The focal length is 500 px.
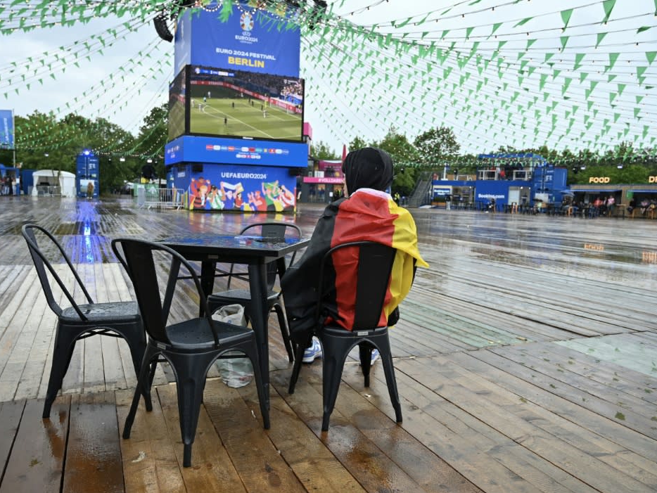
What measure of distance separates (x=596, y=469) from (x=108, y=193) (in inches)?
2462

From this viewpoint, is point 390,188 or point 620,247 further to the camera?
point 620,247

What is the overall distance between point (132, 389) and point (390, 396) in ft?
4.48

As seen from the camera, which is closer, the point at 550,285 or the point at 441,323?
the point at 441,323

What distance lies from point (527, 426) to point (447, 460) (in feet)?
1.81

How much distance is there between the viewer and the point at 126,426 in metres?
2.12

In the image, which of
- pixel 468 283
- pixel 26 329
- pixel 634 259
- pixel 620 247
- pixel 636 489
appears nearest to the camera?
pixel 636 489

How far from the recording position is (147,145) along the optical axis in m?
44.8

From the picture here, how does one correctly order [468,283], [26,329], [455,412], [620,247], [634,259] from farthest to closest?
[620,247], [634,259], [468,283], [26,329], [455,412]

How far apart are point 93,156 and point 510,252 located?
3459cm

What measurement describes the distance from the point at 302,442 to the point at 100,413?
0.99m

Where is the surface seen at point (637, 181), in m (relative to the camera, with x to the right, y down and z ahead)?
(27.77, -5.82, 45.42)

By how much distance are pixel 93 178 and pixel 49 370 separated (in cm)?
3795

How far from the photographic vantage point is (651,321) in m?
4.55

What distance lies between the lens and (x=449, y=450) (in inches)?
83.6

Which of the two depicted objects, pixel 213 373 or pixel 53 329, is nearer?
pixel 213 373

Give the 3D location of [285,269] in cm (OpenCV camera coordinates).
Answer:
(-30, 16, 344)

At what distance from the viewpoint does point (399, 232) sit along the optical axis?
2.25 metres

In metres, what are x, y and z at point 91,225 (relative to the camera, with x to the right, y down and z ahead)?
(-6.26, -0.56, 13.12)

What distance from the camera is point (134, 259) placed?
2001 mm

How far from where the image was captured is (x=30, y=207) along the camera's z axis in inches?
820

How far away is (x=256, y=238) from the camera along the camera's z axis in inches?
122

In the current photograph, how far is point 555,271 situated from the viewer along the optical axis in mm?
7599
